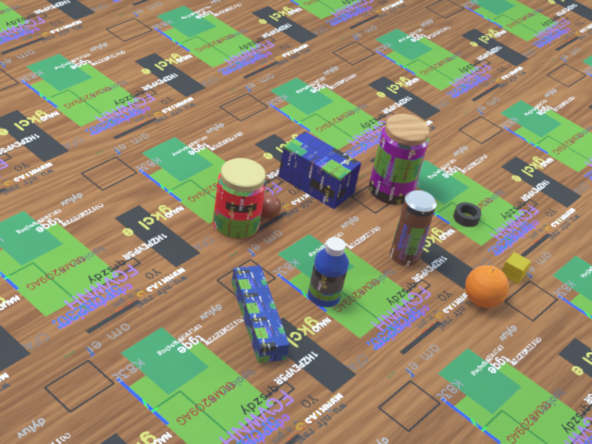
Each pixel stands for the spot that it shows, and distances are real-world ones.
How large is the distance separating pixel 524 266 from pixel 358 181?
1.169 feet

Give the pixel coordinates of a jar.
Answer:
[239,198]

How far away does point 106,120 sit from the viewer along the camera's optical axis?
200.9 cm

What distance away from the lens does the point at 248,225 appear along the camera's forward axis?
179.1cm

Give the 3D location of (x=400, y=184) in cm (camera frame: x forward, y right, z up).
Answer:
(190.8, 18.8, 6.8)

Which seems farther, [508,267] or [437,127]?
[437,127]

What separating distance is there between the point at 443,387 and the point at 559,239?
46.2 cm

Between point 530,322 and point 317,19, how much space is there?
3.154ft

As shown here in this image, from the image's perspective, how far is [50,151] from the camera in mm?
1916

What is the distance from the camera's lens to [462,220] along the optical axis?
6.314 feet

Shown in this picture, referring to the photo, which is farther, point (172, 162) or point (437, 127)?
point (437, 127)

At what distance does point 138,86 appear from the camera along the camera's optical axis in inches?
83.01

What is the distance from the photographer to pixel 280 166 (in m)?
1.94

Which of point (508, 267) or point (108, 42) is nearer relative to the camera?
point (508, 267)

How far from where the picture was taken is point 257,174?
5.775 feet

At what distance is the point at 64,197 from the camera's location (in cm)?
182.8

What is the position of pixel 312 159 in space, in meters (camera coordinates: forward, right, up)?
(1.892, 0.029, 0.112)

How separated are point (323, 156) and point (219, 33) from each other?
0.54 m
